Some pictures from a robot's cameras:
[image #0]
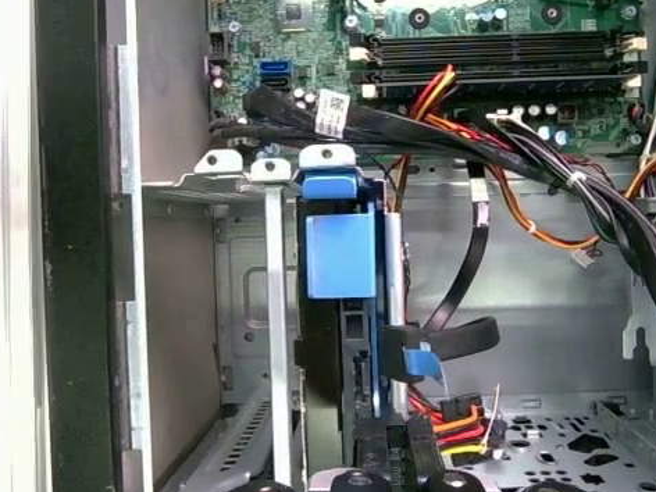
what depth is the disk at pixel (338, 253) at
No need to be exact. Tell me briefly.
Somewhere near 0.17 m.
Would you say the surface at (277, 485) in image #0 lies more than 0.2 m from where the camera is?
no
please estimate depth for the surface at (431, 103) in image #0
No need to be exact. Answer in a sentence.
The depth is 0.24 m.
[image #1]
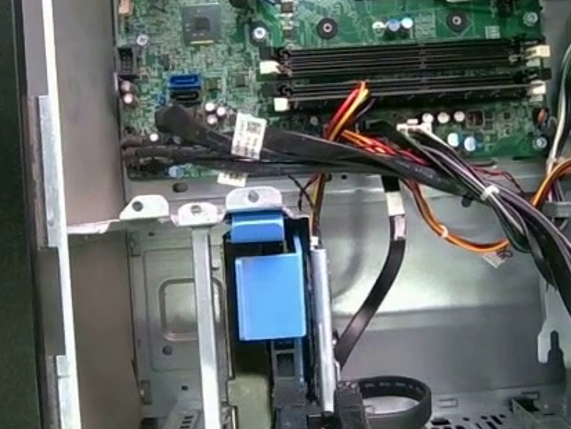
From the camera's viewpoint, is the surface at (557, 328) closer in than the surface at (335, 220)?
yes
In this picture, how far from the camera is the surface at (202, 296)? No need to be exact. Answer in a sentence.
Its depth is about 0.18 m.
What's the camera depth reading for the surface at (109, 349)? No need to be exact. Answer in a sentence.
The camera is 0.27 m from the surface at (109, 349).
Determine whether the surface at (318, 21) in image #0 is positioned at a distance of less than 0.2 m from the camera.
no
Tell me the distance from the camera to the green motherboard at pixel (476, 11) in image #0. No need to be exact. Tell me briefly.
0.30 m.
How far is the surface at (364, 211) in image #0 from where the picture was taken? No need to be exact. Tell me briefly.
Maybe 0.18 m.
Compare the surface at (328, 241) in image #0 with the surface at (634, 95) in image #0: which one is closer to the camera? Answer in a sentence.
The surface at (328, 241) in image #0 is closer to the camera.
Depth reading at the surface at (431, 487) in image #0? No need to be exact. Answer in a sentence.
It's roughly 0.11 m from the lens.
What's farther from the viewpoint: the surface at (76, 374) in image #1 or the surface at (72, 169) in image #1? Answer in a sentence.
The surface at (72, 169) in image #1 is deeper.
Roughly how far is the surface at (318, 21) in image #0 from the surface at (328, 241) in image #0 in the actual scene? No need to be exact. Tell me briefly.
Somewhere around 0.19 m.
